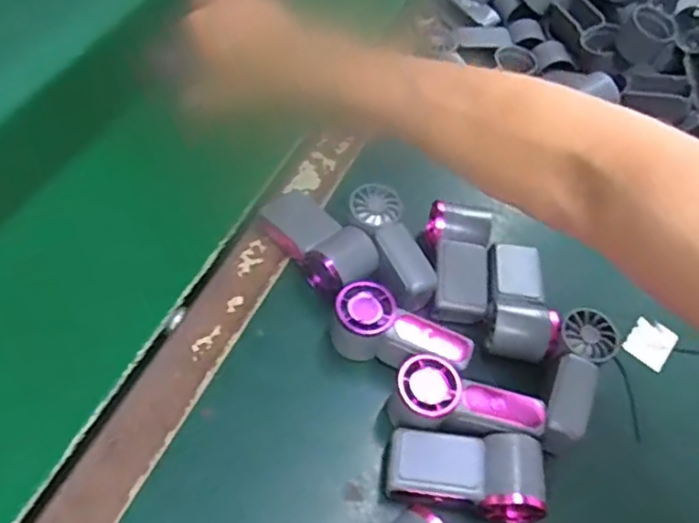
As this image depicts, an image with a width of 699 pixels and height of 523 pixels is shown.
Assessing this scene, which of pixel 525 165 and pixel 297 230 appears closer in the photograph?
pixel 525 165

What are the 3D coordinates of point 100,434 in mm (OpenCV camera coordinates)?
(-157, 109, 404)

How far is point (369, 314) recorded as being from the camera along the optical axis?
427 mm

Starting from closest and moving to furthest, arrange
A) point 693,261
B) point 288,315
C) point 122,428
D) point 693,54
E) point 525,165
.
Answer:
1. point 693,261
2. point 525,165
3. point 122,428
4. point 288,315
5. point 693,54

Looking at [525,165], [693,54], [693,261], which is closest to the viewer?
[693,261]

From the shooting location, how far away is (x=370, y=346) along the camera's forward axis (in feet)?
1.46

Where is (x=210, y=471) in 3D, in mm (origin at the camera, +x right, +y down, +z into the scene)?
(-85, 128, 393)

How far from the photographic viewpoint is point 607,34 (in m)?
0.59

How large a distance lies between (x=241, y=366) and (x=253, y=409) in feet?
0.11

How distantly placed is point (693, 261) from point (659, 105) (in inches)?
13.28

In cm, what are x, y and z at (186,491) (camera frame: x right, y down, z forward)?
(-9.8, 13.7, 38.4)

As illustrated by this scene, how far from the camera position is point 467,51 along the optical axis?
23.83 inches

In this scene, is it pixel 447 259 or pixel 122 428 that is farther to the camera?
pixel 447 259

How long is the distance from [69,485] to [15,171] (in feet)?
1.11

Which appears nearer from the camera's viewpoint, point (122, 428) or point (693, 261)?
point (693, 261)

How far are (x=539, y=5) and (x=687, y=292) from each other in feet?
1.45

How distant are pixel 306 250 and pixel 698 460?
30.2cm

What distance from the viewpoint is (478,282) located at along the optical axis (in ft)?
1.53

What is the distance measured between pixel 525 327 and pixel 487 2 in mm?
382

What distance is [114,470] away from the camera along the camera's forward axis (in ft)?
1.27

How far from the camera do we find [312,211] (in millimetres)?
486

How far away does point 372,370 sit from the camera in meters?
0.44

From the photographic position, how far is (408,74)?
0.42 m
